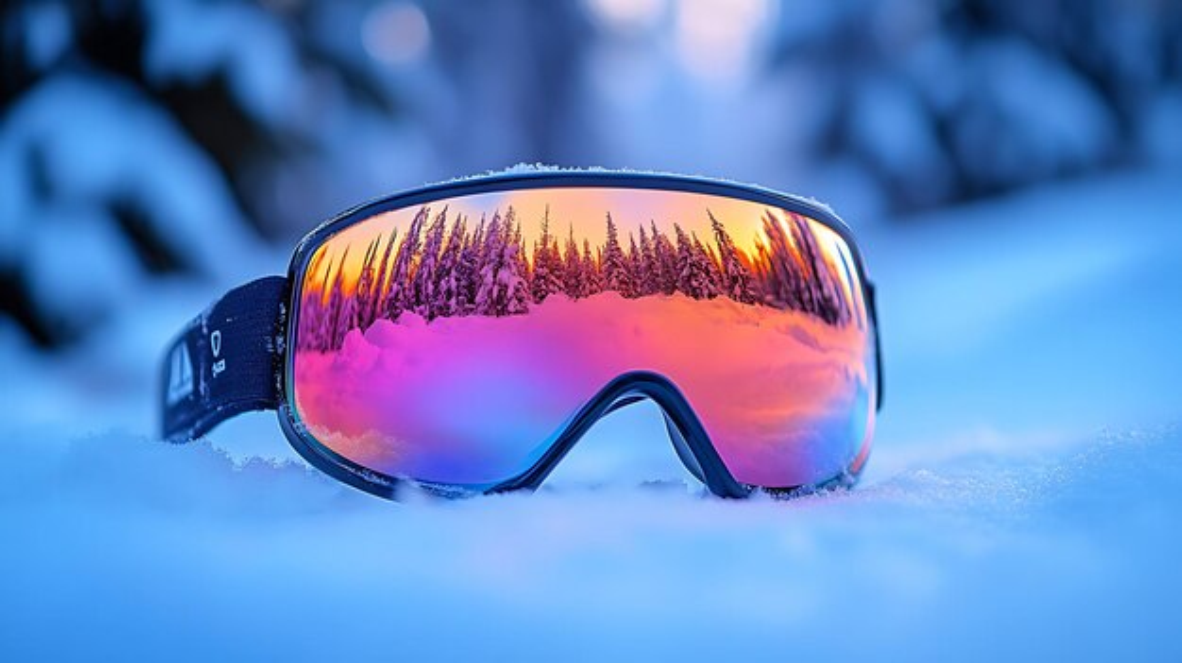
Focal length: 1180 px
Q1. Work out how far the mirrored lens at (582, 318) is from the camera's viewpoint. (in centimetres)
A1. 33.2 cm, roughly.

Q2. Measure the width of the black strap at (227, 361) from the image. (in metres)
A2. It's about 0.036 m across.

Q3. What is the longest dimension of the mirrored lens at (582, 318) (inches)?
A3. Approximately 6.5 in.

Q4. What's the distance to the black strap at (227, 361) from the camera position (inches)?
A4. Roughly 14.2 in from the viewpoint.

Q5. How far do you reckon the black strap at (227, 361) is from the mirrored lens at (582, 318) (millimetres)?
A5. It's about 114 mm.

